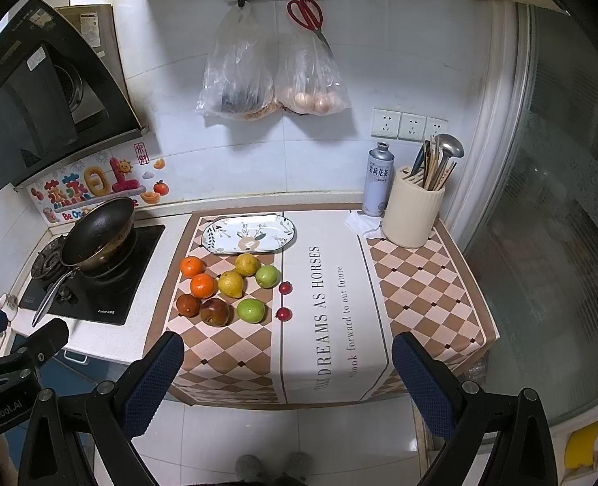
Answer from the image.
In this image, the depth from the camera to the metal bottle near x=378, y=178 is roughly 28 inches.
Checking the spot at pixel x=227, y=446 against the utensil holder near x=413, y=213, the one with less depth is the utensil holder near x=413, y=213.
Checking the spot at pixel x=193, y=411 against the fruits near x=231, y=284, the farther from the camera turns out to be the spot at pixel x=193, y=411.
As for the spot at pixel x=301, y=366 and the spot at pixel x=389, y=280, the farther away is the spot at pixel x=389, y=280.
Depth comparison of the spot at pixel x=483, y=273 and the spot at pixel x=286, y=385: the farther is the spot at pixel x=483, y=273.
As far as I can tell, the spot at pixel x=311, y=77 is 20 inches from the camera.
